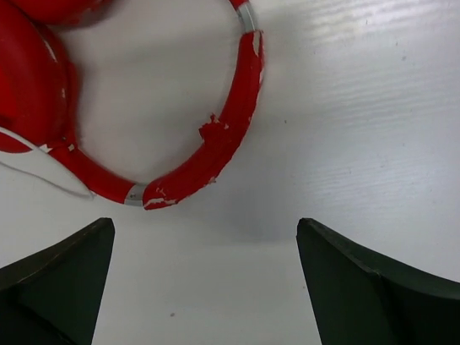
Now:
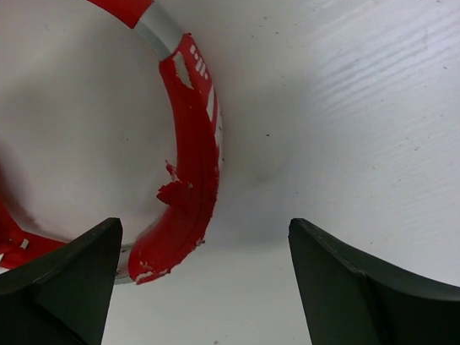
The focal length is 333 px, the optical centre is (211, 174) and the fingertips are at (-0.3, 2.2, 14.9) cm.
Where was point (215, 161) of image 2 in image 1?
[251, 113]
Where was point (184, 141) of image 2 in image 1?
[235, 93]
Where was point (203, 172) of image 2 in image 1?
[240, 118]
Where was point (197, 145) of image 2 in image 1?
[243, 98]
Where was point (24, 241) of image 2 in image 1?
[71, 146]
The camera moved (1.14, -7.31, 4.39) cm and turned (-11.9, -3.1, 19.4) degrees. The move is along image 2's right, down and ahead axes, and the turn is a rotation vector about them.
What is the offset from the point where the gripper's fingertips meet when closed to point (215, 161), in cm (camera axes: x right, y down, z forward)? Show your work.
In image 1: (251, 113)
Lens distortion: small
With the camera's turn undone = (251, 113) rotated by (11.9, 3.1, -19.4) degrees = (236, 24)
Parallax in y = 24 - 161 = -137 px
Pixels from centre = 24 - 174 = -150 px
Depth = (focal length * move down - pixels from centre * move ahead) / parallax = (333 * (-7.31) - (-150) * 4.39) / (-137) = (-2434.23 - (-658.5)) / (-137) = -1775.73 / (-137) = 13.0 cm
Right of the camera = (x - centre x) * depth / focal length = (215 - 211) * 13.0 / 333 = 0.2 cm
Down from the camera = (y - centre y) * depth / focal length = (161 - 174) * 13.0 / 333 = -0.5 cm
From the fingertips = (right, down, depth) - fingertips = (0.2, -0.5, 13.0) - (-0.3, 2.2, 14.9) = (0.5, -2.7, -1.9) cm
Would the fingertips close on that exact spot? no
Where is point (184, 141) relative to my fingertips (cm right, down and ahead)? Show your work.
In image 1: (235, 93)
Lens distortion: small
With the camera's turn undone = (235, 93) rotated by (11.9, 3.1, -19.4) degrees = (213, 9)
Parallax in y = 9 - 141 = -132 px
Pixels from centre = 9 - 174 = -165 px
Depth = (focal length * move down - pixels from centre * move ahead) / parallax = (333 * (-7.31) - (-165) * 4.39) / (-132) = (-2434.23 - (-724.35)) / (-132) = -1709.88 / (-132) = 13.0 cm
Right of the camera = (x - centre x) * depth / focal length = (184 - 211) * 13.0 / 333 = -1.1 cm
Down from the camera = (y - centre y) * depth / focal length = (141 - 174) * 13.0 / 333 = -1.3 cm
From the fingertips = (right, down, depth) - fingertips = (-1.1, -1.3, 13.0) - (-0.3, 2.2, 14.9) = (-0.8, -3.5, -1.9) cm
Would the fingertips close on that exact spot? no
